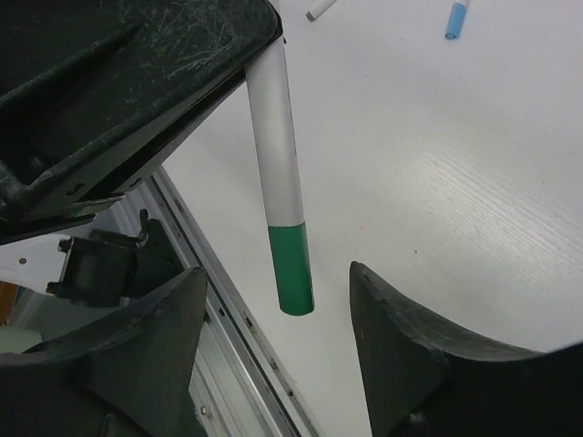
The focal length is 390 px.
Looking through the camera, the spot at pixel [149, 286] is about 0.49 m away.
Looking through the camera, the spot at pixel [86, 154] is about 0.09 m away.
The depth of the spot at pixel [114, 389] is 0.07 m.
